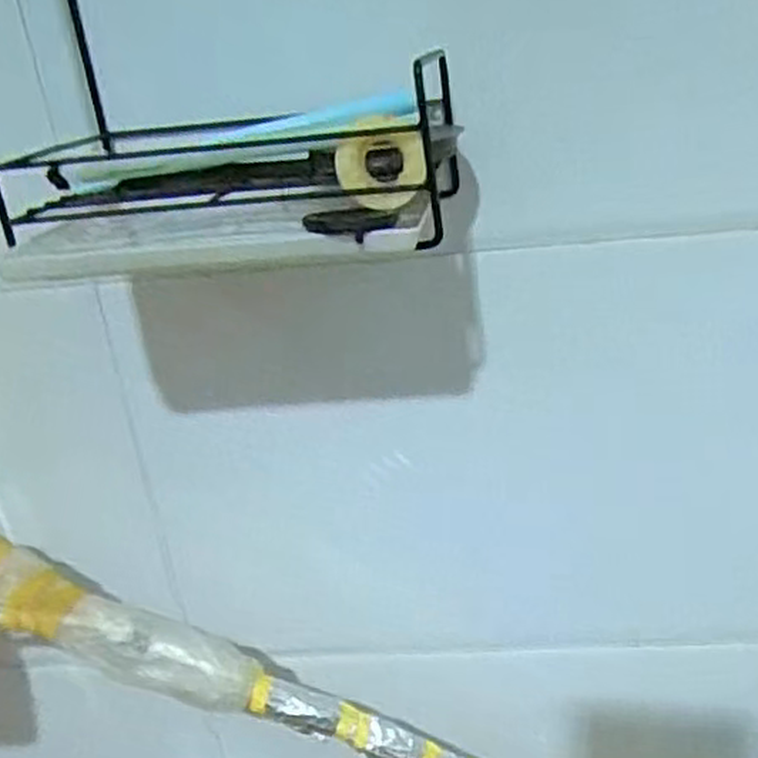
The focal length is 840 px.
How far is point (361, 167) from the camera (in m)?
0.364
